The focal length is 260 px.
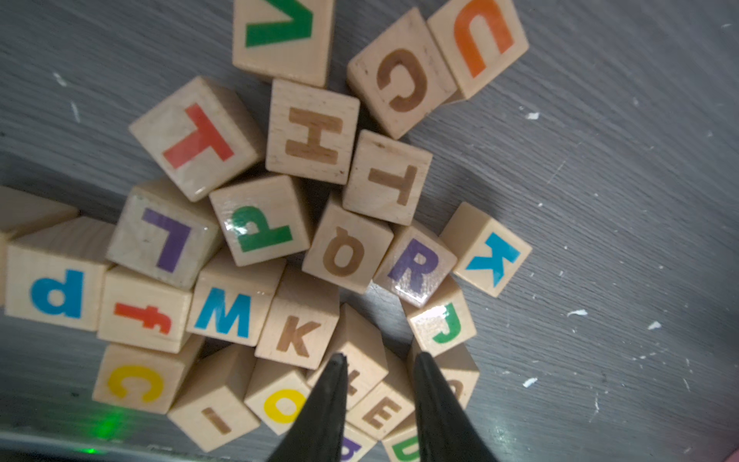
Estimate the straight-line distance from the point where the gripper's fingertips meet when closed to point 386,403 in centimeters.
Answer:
5.2

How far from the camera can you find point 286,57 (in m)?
0.082

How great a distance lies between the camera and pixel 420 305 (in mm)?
118

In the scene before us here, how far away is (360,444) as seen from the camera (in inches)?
5.48

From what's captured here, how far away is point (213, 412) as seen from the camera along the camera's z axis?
0.120 metres

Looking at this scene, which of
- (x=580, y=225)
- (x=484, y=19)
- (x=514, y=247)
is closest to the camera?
(x=484, y=19)

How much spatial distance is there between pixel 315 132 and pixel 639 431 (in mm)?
362

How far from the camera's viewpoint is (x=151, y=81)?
10.3 centimetres

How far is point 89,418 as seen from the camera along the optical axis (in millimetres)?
143

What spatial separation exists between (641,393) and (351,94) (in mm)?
319

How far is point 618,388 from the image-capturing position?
0.210 m

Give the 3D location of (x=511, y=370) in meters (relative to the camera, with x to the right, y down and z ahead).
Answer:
(0.098, 0.097, 0.184)

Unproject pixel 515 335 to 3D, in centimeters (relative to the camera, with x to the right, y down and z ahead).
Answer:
(9.5, 7.0, 17.4)

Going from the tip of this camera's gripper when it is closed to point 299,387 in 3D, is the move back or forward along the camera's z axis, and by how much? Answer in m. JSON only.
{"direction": "forward", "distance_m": 0.028}

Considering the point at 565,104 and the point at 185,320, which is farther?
the point at 565,104

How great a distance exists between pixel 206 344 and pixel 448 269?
0.135 meters

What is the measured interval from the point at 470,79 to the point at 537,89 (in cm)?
6.1

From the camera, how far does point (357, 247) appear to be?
106 mm

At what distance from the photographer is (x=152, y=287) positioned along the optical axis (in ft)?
0.323

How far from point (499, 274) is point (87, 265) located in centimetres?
16.6

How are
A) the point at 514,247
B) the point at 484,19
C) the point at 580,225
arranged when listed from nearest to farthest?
the point at 484,19 < the point at 514,247 < the point at 580,225

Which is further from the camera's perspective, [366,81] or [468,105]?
[468,105]

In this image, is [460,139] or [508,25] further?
[460,139]

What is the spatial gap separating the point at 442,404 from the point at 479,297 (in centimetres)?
10.2

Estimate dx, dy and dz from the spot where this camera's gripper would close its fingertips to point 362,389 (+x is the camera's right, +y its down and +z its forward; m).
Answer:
(-0.006, 0.025, 0.031)

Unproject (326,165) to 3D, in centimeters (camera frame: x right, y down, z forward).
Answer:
(-1.7, -2.0, 9.3)

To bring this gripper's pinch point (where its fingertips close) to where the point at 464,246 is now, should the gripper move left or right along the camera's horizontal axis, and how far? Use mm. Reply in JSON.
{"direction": "right", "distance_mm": 42}
